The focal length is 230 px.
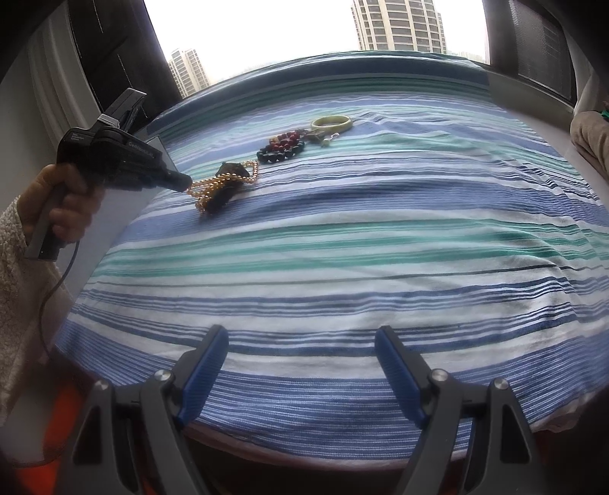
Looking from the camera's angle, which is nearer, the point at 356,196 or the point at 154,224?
the point at 356,196

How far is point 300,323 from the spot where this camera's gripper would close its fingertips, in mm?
40

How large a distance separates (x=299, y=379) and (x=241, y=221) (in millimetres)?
183

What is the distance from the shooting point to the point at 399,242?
0.626 ft

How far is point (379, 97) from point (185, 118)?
64.9cm

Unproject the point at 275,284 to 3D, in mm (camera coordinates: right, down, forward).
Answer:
(-21, 18, 194)

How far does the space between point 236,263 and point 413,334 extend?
0.166m

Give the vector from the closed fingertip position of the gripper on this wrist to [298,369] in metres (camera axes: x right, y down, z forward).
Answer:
(-0.003, 0.035, 0.018)

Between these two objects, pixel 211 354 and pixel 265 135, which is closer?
pixel 211 354

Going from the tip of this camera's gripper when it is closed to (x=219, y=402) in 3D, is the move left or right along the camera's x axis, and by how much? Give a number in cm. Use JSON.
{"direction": "left", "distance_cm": 6.0}

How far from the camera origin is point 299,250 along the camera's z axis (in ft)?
0.692

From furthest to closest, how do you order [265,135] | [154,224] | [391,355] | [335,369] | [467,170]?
1. [265,135]
2. [154,224]
3. [467,170]
4. [335,369]
5. [391,355]

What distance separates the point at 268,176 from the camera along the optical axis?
0.311m

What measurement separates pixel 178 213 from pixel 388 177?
11.57 inches

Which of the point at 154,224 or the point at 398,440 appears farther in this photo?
the point at 154,224

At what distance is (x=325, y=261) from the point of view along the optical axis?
0.197 m

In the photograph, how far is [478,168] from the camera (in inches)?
9.04

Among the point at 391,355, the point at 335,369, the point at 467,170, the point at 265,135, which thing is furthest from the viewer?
the point at 265,135

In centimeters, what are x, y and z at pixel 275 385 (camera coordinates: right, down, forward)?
(-1.7, 8.3, 14.2)

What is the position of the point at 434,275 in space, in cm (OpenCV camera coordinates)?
(10.5, 1.0, 16.4)

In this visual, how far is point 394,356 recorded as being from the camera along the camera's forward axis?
0.089 metres

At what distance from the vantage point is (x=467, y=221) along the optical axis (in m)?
0.185

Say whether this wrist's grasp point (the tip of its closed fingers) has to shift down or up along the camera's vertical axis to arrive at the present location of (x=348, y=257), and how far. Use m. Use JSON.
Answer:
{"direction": "up", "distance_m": 0.040}

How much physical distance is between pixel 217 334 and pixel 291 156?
304 mm

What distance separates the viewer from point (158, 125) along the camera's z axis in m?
0.665

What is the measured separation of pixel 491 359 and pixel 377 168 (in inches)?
9.57

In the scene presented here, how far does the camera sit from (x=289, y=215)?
244mm
